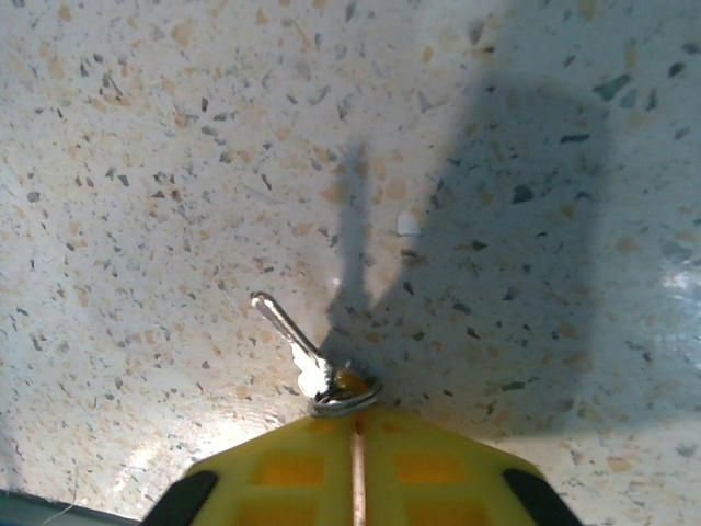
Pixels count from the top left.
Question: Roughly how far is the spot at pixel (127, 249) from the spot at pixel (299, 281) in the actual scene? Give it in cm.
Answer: 4.3 centimeters

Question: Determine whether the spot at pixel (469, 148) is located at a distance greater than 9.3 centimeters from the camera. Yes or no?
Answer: no

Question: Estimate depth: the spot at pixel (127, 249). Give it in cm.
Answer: 9.7 centimeters

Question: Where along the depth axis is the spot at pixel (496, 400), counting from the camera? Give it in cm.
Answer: 8.1 centimeters

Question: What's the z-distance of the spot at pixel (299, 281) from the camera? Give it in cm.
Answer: 8.5 centimeters

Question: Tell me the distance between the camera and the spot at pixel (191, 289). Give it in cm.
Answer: 9.5 centimeters

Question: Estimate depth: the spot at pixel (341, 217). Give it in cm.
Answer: 7.7 centimeters

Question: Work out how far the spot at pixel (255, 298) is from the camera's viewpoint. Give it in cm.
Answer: 9.0 centimeters

